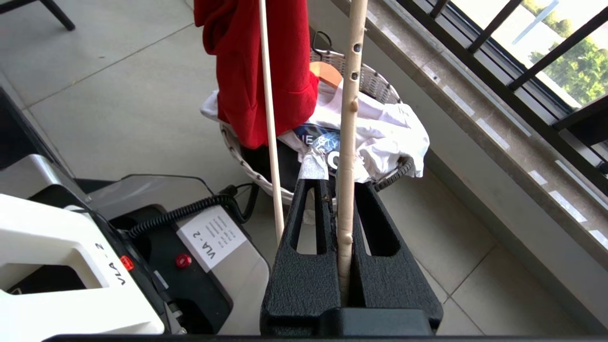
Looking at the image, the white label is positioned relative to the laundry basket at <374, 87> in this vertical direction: down.
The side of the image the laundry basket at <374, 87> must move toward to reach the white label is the left.
